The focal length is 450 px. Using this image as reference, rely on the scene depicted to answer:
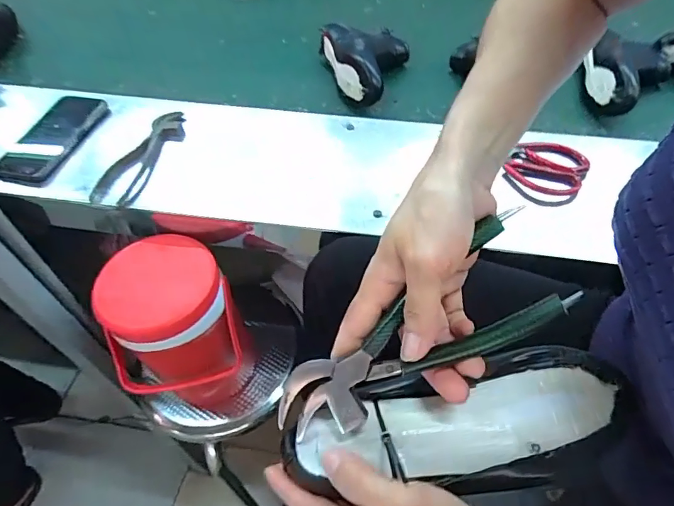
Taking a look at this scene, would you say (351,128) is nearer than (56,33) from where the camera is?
Yes

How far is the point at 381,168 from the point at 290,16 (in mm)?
418

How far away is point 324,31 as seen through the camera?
0.806 m

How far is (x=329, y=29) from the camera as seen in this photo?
0.805m

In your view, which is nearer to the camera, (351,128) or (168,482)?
(351,128)

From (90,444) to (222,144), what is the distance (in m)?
0.928

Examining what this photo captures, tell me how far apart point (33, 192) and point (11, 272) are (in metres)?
0.149

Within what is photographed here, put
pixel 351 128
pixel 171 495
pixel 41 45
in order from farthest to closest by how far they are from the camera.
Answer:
pixel 171 495 > pixel 41 45 > pixel 351 128

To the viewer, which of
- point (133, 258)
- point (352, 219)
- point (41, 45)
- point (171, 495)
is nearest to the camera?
point (133, 258)

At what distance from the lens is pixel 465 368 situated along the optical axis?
0.880 feet

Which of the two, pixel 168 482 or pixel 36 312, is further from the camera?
pixel 168 482

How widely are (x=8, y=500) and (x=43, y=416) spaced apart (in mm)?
198

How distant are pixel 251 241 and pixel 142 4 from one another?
0.743 meters

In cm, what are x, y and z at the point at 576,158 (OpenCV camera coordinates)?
(31.7, -12.4, 57.3)

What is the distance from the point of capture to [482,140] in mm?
262

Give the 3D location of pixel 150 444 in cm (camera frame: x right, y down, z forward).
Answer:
(-45.5, 47.2, 117.5)

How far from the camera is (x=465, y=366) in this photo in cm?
26.8

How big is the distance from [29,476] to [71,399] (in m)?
0.192

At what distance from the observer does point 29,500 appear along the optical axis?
1.123m

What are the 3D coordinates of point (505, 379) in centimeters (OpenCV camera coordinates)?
(11.3, 8.4, 29.3)

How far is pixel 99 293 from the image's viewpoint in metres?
0.556

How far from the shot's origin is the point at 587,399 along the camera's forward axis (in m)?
0.290

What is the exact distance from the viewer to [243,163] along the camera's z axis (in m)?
0.747
